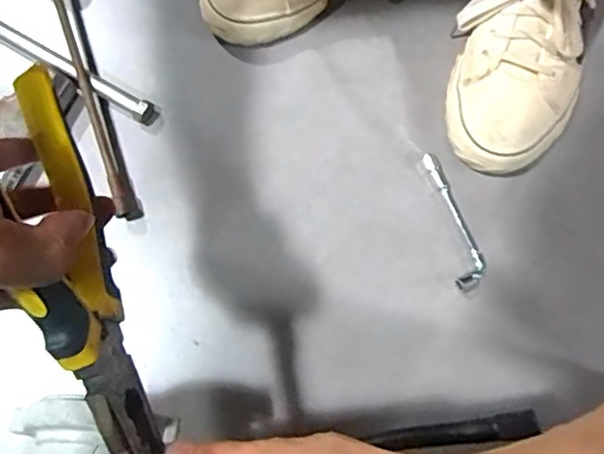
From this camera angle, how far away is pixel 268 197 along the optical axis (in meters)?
0.467

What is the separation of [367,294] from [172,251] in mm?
156

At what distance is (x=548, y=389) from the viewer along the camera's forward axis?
45.5 cm

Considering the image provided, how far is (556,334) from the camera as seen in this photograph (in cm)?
46.0

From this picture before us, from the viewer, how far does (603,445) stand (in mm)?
196

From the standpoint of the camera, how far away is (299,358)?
17.43 inches

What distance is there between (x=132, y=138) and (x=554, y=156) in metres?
0.353

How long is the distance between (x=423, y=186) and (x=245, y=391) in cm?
21.4

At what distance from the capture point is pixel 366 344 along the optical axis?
17.61 inches

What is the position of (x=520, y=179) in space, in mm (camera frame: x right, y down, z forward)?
(180, -41, 475)

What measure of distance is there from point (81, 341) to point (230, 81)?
0.301 meters

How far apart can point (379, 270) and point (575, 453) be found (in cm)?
26.6

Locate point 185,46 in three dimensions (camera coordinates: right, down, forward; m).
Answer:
(-0.103, -0.160, 0.486)

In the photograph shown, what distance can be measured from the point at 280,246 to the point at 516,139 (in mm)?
202

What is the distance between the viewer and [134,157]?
0.464m

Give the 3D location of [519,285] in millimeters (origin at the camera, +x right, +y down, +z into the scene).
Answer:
(171, 44, 463)

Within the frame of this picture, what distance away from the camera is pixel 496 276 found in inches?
18.21

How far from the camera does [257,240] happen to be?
459 mm
